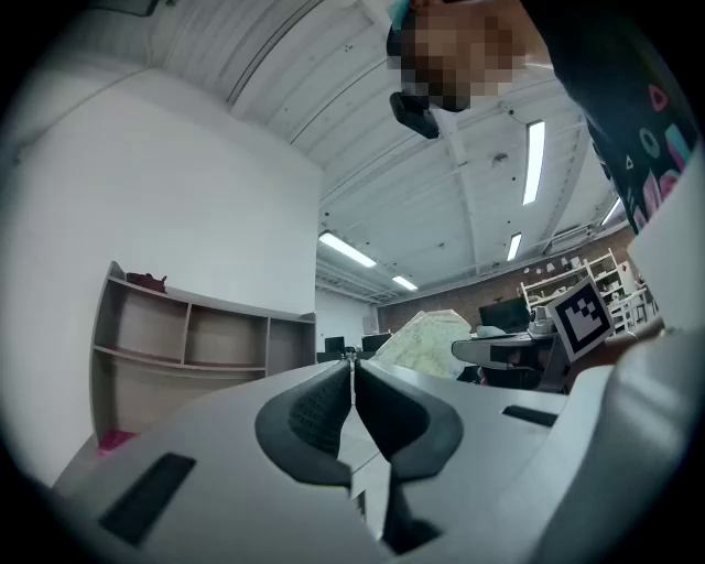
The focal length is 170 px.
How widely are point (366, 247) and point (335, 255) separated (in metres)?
0.741

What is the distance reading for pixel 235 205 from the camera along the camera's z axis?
784mm

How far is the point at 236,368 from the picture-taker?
1.819 feet

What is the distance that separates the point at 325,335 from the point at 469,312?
5.128 meters

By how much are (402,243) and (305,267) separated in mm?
3014

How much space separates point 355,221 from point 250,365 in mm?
2670

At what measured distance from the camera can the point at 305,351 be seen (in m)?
0.899

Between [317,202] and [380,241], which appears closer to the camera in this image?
[317,202]

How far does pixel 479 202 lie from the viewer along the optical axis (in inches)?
93.26

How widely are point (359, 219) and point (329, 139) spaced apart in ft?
4.739

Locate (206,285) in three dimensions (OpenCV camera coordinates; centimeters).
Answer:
(-63.7, 2.1, 58.0)

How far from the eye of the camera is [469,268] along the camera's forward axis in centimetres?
502.8

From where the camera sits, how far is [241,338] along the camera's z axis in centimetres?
64.4

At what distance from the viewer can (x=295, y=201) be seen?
1230 mm

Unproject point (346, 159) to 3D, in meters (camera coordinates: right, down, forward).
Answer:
(-0.094, -1.462, 1.730)

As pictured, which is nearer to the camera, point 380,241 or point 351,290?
point 380,241

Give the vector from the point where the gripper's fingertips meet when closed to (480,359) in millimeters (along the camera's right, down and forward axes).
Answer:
(142, 40, 48)

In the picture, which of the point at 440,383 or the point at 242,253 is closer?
the point at 440,383

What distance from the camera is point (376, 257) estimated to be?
4.092m

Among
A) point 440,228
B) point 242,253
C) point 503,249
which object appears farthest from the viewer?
point 503,249

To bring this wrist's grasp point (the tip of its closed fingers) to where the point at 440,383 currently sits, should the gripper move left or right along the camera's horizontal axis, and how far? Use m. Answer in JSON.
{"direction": "right", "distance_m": 0.034}

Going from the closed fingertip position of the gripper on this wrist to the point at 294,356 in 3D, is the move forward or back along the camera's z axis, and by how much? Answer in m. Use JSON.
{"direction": "forward", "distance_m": 0.729}

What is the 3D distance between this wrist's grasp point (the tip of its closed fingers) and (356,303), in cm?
619.1

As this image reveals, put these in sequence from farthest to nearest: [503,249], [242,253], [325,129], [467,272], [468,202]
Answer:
[467,272] → [503,249] → [468,202] → [325,129] → [242,253]

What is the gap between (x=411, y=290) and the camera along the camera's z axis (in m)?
6.130

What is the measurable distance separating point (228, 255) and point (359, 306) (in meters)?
5.782

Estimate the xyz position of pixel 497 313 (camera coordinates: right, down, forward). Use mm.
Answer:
(4584, 1038, 4323)
